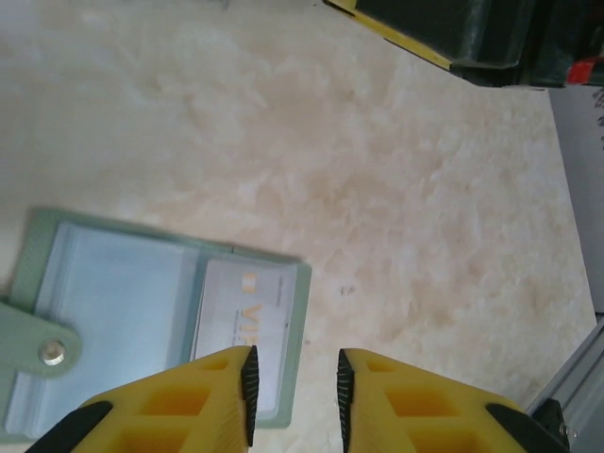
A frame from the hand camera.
Q: Work out how far point (x=556, y=226) is from the camera's viewpoint. Use inches.
A: 19.2
Q: what's the real distance point (x=255, y=202) to point (x=556, y=226)
Use inches.
A: 17.6
Q: What distance separates point (x=324, y=435) from point (x=518, y=41) in inches?
A: 9.9
Q: Is point (x=379, y=277) at less than 6 inches from the camera? (Y/N)
A: N
Q: Which is closer to where the photo was taken from, point (x=324, y=435) or point (x=518, y=41)?
A: point (x=518, y=41)
Q: What's the depth of point (x=243, y=190) in this frame in inches?
A: 9.3
